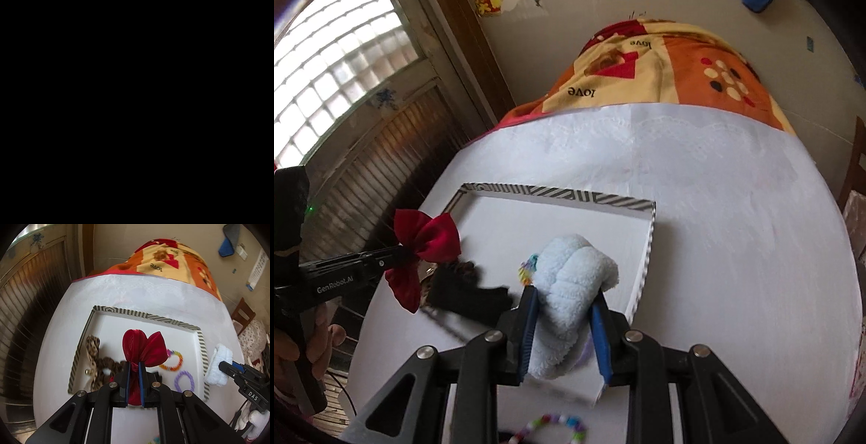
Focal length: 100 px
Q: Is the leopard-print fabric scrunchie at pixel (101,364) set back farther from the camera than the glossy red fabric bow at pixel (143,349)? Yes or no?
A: Yes.
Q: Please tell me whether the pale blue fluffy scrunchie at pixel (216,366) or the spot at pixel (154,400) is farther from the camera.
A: The pale blue fluffy scrunchie at pixel (216,366).
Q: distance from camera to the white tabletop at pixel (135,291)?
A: Roughly 12.3 inches.
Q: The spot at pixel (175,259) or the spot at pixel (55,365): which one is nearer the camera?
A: The spot at pixel (55,365).
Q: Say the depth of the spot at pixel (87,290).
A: Roughly 11.7 inches.
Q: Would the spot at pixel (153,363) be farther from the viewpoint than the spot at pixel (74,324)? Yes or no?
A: No.
